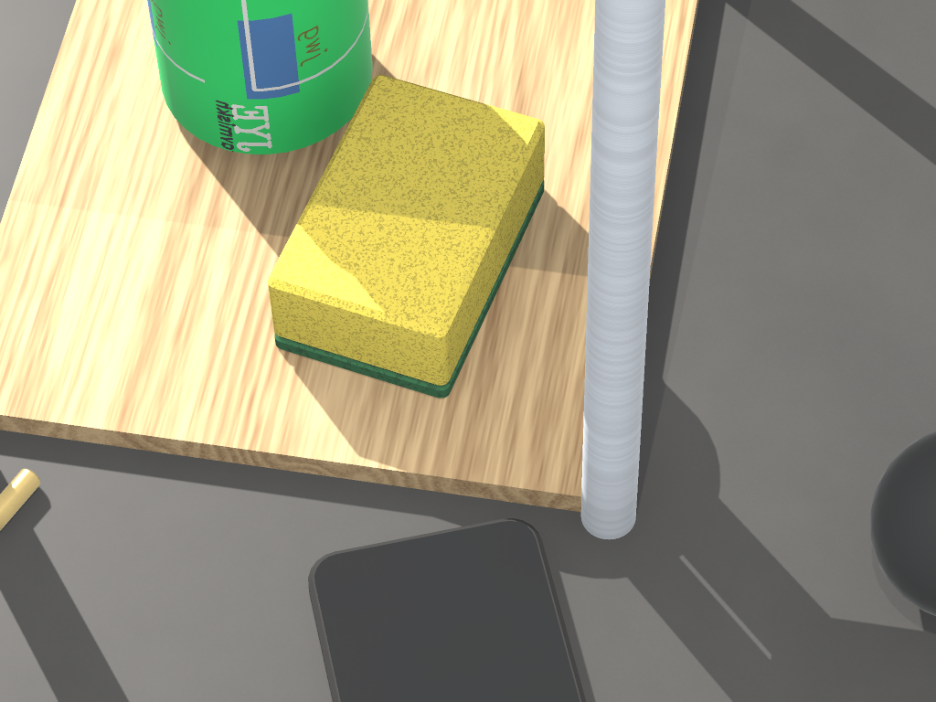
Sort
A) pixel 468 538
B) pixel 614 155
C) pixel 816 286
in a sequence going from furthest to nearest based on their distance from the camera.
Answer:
pixel 816 286
pixel 468 538
pixel 614 155

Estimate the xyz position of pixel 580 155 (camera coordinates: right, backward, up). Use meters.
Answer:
(0.037, -0.939, 0.064)

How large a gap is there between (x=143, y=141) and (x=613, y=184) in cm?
26.5

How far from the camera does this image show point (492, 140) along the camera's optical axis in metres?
0.898

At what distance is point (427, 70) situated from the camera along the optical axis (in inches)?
37.83

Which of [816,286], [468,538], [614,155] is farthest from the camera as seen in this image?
[816,286]

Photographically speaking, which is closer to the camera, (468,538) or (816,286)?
(468,538)

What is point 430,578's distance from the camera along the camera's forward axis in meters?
0.849

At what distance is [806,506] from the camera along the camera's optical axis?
871 millimetres

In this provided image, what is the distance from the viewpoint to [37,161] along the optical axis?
0.941 m

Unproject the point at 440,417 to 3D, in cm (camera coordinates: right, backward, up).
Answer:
(-0.9, -88.1, -2.0)

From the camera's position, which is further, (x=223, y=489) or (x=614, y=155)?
(x=223, y=489)

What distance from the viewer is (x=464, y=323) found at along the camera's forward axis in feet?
2.875

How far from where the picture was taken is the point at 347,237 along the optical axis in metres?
0.877

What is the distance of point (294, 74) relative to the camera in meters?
0.905

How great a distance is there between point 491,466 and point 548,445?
0.75 inches

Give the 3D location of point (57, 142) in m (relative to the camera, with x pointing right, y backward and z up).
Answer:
(-0.135, -0.946, 0.069)

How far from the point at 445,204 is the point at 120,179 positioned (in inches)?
4.70

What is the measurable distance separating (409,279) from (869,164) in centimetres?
17.4

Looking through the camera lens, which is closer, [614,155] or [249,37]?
[614,155]

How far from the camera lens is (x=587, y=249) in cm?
91.7

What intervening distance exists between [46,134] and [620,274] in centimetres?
26.8

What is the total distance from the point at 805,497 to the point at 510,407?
94 millimetres
